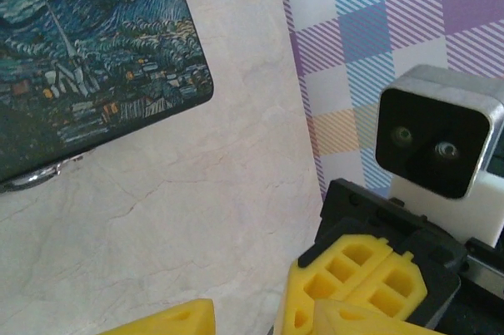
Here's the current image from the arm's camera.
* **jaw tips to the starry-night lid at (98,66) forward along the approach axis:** 4.1 inches
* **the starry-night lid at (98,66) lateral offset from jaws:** left 3.2 inches
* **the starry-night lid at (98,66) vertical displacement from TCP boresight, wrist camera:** up 2.3 inches
